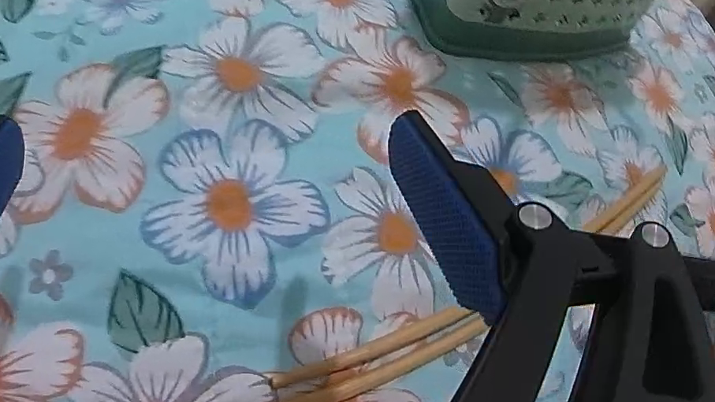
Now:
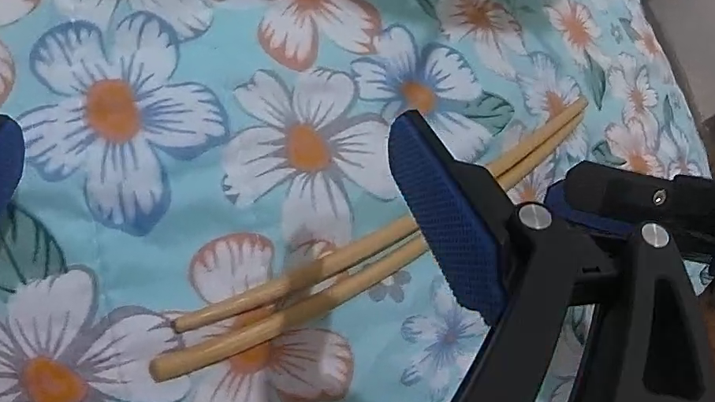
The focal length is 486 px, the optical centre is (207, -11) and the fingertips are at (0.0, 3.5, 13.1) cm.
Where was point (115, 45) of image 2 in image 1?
[232, 149]
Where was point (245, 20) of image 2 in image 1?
[346, 122]
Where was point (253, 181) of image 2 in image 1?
[348, 263]
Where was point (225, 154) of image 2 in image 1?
[325, 240]
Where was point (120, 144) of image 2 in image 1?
[235, 233]
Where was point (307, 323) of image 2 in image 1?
[386, 384]
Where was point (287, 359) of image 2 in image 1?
out of view
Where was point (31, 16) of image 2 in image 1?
[159, 125]
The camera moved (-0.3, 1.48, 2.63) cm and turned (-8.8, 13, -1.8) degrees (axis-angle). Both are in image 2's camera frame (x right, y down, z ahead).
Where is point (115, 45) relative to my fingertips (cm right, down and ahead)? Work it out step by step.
Same point in image 1: (232, 149)
Lens distortion: too large to triangulate
Depth: about 16.0 cm
Right of the camera = (x - centre x) * depth / focal length = (115 - 207) * 16.0 / 486 = -3.0 cm
Down from the camera = (y - centre y) * depth / focal length = (45 - (-11)) * 16.0 / 486 = 1.8 cm
Offset = (right, down, depth) - fingertips = (-3.0, 1.8, 16.0) - (0.0, 3.5, 13.1) = (-3.0, -1.7, 2.9) cm
Between the fingers? no
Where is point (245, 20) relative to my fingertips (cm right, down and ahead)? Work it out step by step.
Same point in image 1: (346, 122)
Lens distortion: too large to triangulate
Depth: about 18.3 cm
Right of the camera = (x - centre x) * depth / focal length = (245 - 207) * 18.3 / 486 = 1.4 cm
Down from the camera = (y - centre y) * depth / focal length = (20 - (-11)) * 18.3 / 486 = 1.2 cm
Offset = (right, down, depth) - fingertips = (1.4, 1.2, 18.3) - (0.0, 3.5, 13.1) = (1.4, -2.3, 5.2) cm
Between the fingers? no
